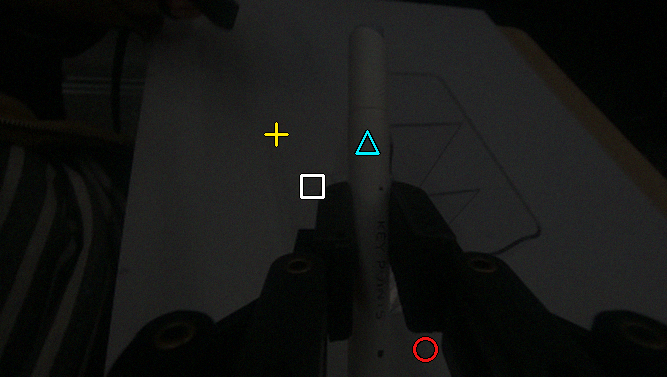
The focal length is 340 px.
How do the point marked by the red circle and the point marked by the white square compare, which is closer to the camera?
It's the point marked by the red circle.
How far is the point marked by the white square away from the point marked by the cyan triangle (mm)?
roughly 198 mm
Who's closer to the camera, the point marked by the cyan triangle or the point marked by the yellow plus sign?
The point marked by the cyan triangle, I think.
